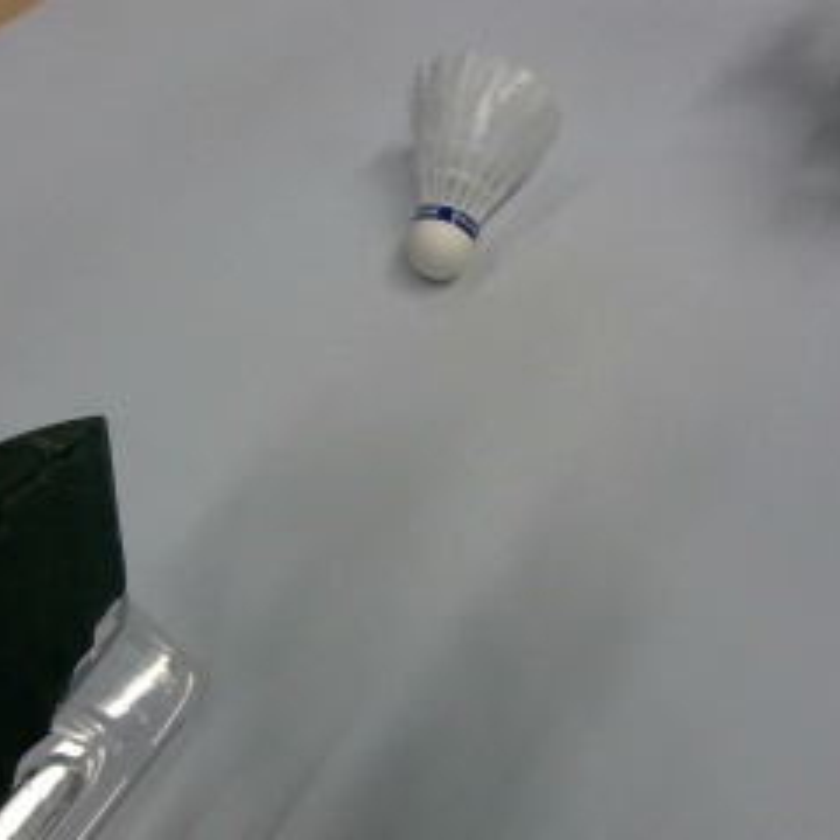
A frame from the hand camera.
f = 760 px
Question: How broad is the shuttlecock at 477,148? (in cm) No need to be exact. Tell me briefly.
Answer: The width of the shuttlecock at 477,148 is 5 cm.

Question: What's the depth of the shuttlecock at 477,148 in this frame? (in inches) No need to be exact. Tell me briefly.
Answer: The camera is separated from the shuttlecock at 477,148 by 11 in.

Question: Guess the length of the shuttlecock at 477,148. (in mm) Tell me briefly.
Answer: End to end, the shuttlecock at 477,148 spans about 68 mm.

